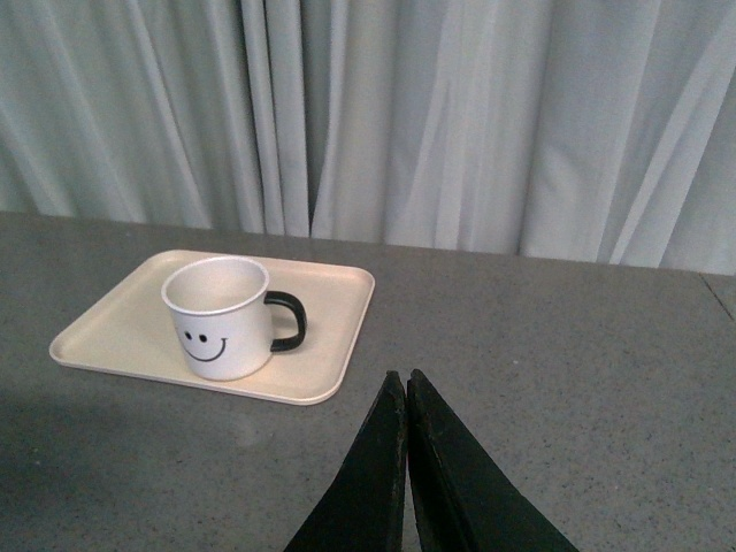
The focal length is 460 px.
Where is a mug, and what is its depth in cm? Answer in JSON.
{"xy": [215, 298], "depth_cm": 46.3}
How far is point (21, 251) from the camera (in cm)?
67.0
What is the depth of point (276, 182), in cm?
64.7
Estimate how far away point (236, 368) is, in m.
0.420
